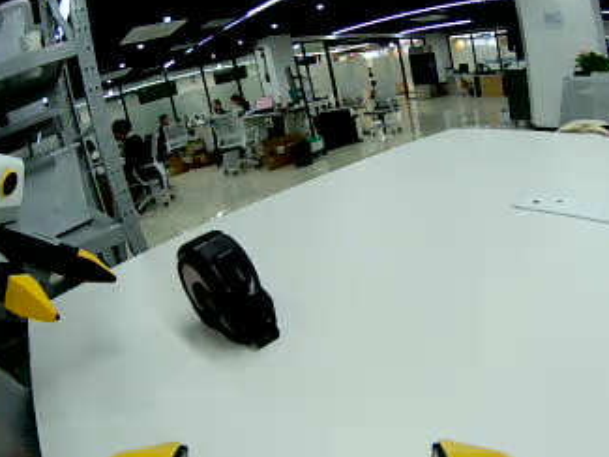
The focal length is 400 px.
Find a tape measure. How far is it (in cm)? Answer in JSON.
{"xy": [216, 270], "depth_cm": 30.4}
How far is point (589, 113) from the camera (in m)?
0.93
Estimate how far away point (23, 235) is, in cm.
30.8
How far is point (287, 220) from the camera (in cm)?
59.6
